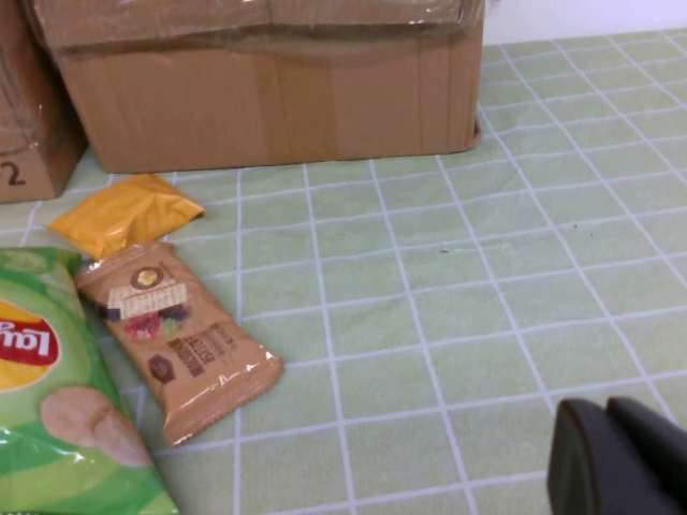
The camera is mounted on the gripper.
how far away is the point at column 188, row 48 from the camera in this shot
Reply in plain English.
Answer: As far as I can tell, the point at column 188, row 48 is 16.3 inches from the camera.
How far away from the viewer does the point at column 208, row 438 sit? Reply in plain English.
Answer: The camera is separated from the point at column 208, row 438 by 11.8 inches.
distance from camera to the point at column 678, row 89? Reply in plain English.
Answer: Along the camera's viewing axis, the point at column 678, row 89 is 20.4 inches out.
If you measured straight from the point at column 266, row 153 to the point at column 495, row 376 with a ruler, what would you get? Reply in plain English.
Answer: The point at column 266, row 153 and the point at column 495, row 376 sit about 9.6 inches from each other.
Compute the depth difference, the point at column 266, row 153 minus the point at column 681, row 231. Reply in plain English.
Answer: Compared with the point at column 681, row 231, the point at column 266, row 153 is farther from the lens by 3.3 inches.
